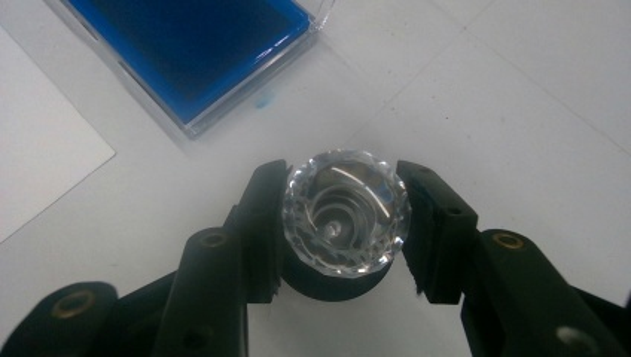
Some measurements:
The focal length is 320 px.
Estimate how far from the lens the spot at pixel <462, 179> is.
Answer: 16.3 centimetres
which of the spot at pixel <100, 186> and the spot at pixel <429, 55> does the camera see from farther away
Answer: the spot at pixel <429, 55>
camera to the spot at pixel <76, 89> distance pls
Answer: 16.3 centimetres
How far from the camera would you say the spot at pixel <558, 29> is?
Answer: 19.4 centimetres
the spot at pixel <201, 255> further than 9.3 centimetres from cam
(Y/N)
Answer: N
I want to know how far the spot at pixel <429, 55> is from the spot at pixel <201, 255>.
Answer: 16.9 centimetres
Please report the distance between the lens and the spot at pixel <177, 244>.
Answer: 14.5 centimetres
